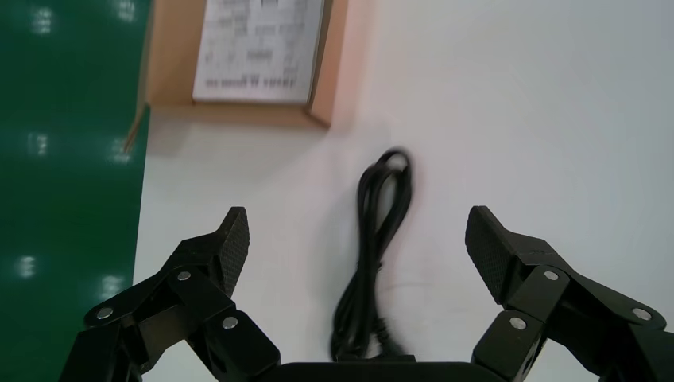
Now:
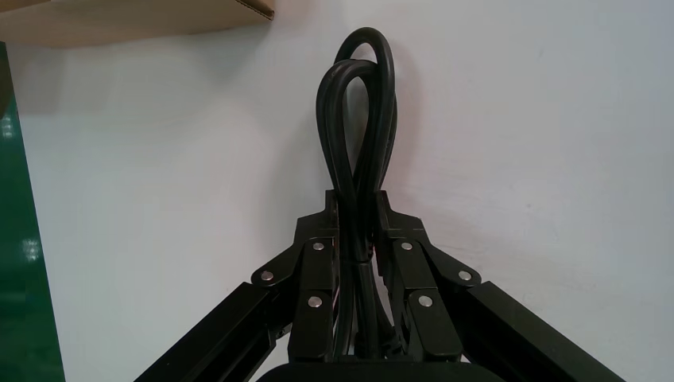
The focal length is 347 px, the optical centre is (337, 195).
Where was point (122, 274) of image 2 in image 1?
hidden
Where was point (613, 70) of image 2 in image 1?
[503, 209]
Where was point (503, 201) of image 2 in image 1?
[446, 269]
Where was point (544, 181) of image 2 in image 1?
[468, 261]
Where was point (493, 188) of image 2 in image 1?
[442, 260]
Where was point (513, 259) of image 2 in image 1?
[449, 304]
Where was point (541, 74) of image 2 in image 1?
[469, 204]
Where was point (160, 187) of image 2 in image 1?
hidden
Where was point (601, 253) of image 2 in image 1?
[496, 306]
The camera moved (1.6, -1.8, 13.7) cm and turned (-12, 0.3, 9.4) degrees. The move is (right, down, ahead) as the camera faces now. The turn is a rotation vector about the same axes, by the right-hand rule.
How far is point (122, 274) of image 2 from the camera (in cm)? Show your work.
In image 1: hidden, so can't triangulate
Depth ≈ 26.8 cm
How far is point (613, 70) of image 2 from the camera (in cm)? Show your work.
In image 1: (503, 209)
Lens distortion: small
Corrected for the turn = (503, 209) rotated by (12, -0.3, -9.4) degrees = (498, 108)
Disparity in x = 498 − 613 = -115 px
Pixels from centre = 498 − 337 = 161 px
Depth = (focal length × move right − pixels from centre × move ahead) / disparity = (347 × 1.6 − 161 × 13.7) / (-115) = (555.2 − 2205.7) / (-115) = -1650.5 / (-115) = 14.4 cm
